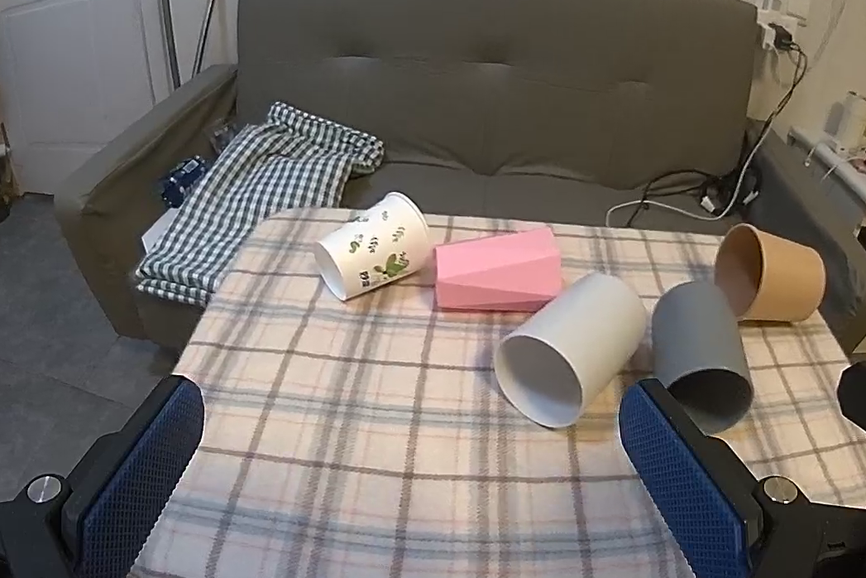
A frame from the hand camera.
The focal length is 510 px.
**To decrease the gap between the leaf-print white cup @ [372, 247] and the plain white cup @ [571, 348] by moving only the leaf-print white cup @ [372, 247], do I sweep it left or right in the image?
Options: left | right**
right

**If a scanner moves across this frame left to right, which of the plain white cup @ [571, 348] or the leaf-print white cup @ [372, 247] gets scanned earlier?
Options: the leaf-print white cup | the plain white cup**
the leaf-print white cup

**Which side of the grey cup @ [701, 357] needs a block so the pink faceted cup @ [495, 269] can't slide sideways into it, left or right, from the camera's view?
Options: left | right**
left

